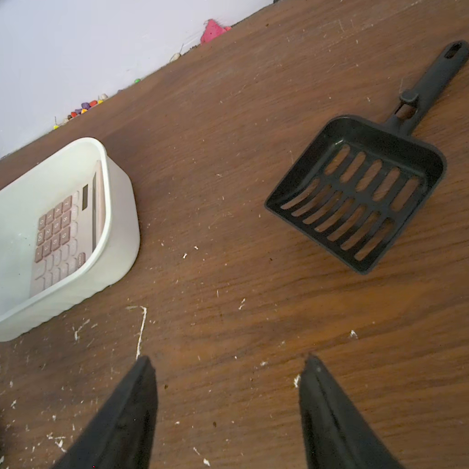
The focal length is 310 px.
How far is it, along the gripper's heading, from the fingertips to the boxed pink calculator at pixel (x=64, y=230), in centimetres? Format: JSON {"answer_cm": 25.2}
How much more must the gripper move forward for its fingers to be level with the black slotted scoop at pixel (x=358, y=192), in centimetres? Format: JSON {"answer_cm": 17.9}
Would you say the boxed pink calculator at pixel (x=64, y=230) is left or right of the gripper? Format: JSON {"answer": "left"}
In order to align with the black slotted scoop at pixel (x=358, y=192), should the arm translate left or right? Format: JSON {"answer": "right"}
